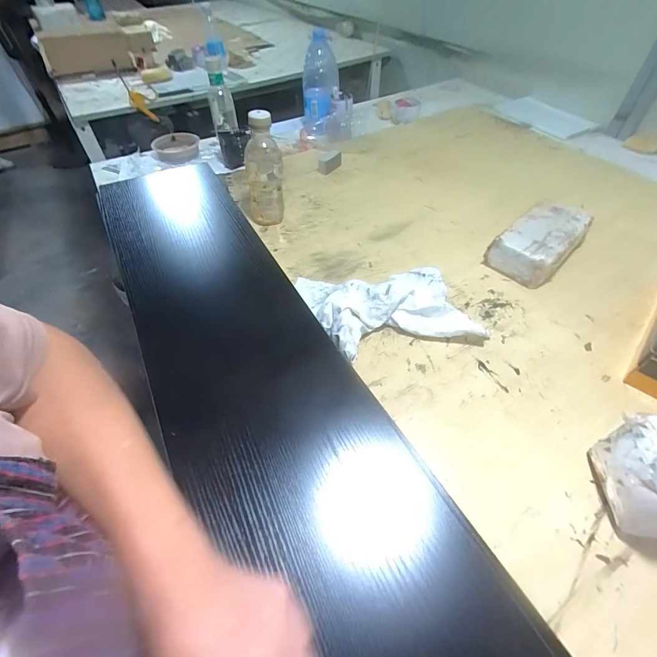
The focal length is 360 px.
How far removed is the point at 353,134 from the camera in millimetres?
999

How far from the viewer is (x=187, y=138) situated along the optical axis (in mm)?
1152

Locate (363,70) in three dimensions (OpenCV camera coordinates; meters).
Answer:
(0.161, -1.183, 1.627)

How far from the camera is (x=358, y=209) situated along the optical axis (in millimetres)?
827

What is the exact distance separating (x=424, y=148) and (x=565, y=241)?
494 mm

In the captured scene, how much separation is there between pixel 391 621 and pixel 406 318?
387mm

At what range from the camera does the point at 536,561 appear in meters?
0.379

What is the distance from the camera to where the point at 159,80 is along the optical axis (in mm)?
1537

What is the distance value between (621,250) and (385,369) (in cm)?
58.9

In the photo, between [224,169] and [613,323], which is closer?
[613,323]

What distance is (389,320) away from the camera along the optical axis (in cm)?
58.1

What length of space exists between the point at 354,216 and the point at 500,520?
0.628 meters

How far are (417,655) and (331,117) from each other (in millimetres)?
1080

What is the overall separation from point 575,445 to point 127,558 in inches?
19.86

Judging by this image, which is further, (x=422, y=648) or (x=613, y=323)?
(x=613, y=323)

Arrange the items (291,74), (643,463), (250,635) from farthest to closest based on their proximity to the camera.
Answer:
(291,74) > (643,463) > (250,635)

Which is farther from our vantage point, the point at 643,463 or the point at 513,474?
the point at 513,474

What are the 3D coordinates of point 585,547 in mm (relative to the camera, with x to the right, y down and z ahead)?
(279, 238, 387)

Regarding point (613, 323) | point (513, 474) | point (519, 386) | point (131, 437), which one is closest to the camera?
point (131, 437)

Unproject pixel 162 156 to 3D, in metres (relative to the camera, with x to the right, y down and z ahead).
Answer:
(-0.508, -0.525, 1.086)

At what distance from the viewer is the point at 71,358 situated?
293 millimetres

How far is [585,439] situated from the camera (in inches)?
18.23

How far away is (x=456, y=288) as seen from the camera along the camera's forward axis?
64.6 cm
